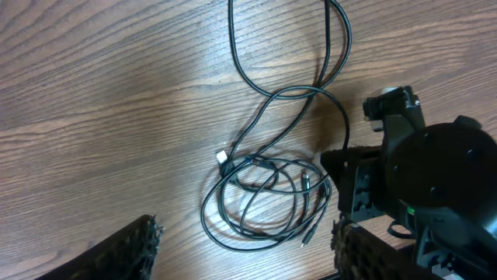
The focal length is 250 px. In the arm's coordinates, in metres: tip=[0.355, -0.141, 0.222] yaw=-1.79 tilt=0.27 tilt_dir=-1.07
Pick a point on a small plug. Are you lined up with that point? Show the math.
Small plug: pixel (309, 234)
Where the gripper would land: (210, 117)
Offset right in the image ≈ 0.148 m
Offset up in the image ≈ -0.189 m
Image right, in the arm's axes = (cos(yaw), sin(yaw)) = (cos(-1.79), sin(-1.79)) = (-0.217, -0.976)
Image up, in the arm's axes = (-sin(yaw), cos(yaw)) = (0.976, -0.217)
Move = offset right · image right + offset up · image up = 0.148 · (-0.217, -0.976) + (-0.189) · (0.976, -0.217) = (-0.217, -0.103) m
New position = tip + move = (0.355, -0.141) + (-0.217, -0.103) = (0.138, -0.244) m
Length of the move = √((-0.217)² + (-0.103)²) = 0.240 m
Lined up (within 0.02 m)? 0.240 ≥ 0.02, so no
